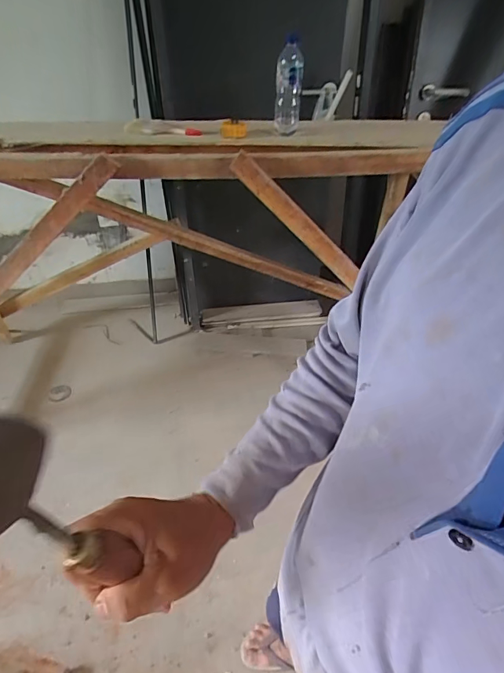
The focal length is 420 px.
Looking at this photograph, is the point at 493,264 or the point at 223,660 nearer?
the point at 493,264

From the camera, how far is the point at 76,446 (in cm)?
147.2

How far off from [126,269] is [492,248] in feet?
6.270

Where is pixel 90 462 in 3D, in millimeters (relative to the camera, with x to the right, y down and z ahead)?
(-546, 425, 1426)

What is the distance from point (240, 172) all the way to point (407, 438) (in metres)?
0.996

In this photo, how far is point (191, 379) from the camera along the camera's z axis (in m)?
1.812

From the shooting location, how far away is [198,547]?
1.027 feet

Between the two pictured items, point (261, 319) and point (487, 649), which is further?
point (261, 319)

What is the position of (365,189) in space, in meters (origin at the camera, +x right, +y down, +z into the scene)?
(0.411, -0.533, 1.535)

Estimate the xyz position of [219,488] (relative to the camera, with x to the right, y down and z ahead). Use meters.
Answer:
(-0.027, 0.127, 0.352)

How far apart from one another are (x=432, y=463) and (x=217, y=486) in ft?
0.638

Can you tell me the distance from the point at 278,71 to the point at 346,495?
1145 millimetres

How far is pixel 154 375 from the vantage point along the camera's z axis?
5.956ft

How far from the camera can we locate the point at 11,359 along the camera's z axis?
182.3 cm

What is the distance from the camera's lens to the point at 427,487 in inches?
8.58

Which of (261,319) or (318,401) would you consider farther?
(261,319)

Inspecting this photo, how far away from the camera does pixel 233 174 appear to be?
110.7 centimetres

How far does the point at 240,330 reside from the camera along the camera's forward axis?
196.7cm

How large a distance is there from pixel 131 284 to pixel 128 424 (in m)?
0.790

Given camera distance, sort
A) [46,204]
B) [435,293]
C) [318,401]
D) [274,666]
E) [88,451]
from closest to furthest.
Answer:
[435,293] < [318,401] < [274,666] < [88,451] < [46,204]

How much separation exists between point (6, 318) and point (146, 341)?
57.7 centimetres

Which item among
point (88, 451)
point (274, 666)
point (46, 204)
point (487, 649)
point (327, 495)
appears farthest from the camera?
point (46, 204)

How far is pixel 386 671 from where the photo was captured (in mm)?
238
